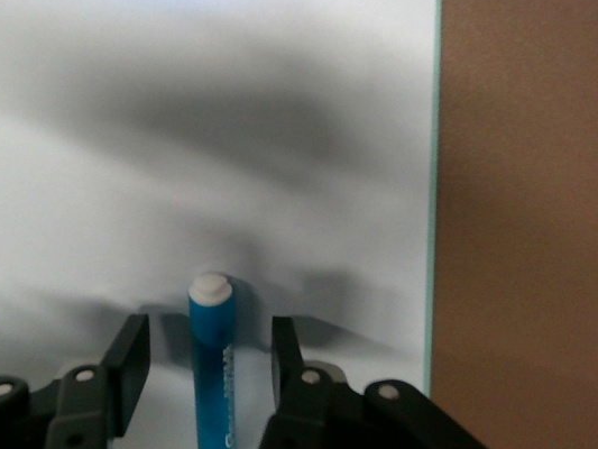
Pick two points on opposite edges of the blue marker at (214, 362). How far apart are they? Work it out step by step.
Physical size ≈ 1.4 cm
Opposite edges: (192, 362), (232, 362)
Size in the image = 232 − 192 = 40 px
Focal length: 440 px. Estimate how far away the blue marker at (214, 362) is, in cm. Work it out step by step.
Distance = focal length × physical size / size in the image = 440 × 1.4 / 40 = 15.4 cm
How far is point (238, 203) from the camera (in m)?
0.152
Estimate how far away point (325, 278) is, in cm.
15.9
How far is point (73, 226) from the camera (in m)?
0.157
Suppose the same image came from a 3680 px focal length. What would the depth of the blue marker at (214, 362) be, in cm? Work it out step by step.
Distance = focal length × physical size / size in the image = 3680 × 1.4 / 40 = 128.8 cm
